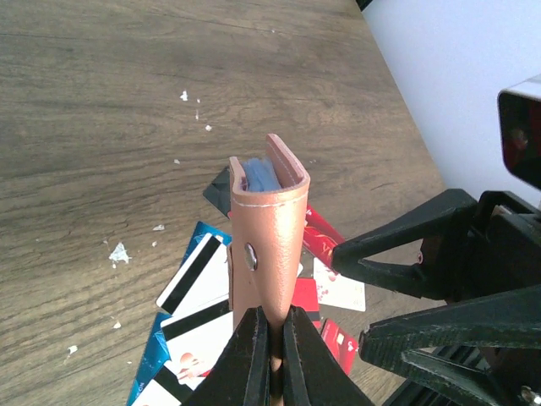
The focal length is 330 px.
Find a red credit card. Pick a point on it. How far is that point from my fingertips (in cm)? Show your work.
Where the fingertips would meet: pixel (276, 326), depth ≈ 9.5 cm
Red credit card: pixel (342, 346), depth ≈ 38.2 cm
Ahead = object depth − fingertip depth = 38.2 − 9.5 = 28.7 cm
Right of the fingertips ≈ 7.9 cm
Down from the fingertips ≈ 12.8 cm
Total distance = √(ahead² + right² + down²) = √(28.7² + 7.9² + 12.8²) = 32.4 cm
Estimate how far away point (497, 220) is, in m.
0.157
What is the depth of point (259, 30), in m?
0.500
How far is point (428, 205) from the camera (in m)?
0.174
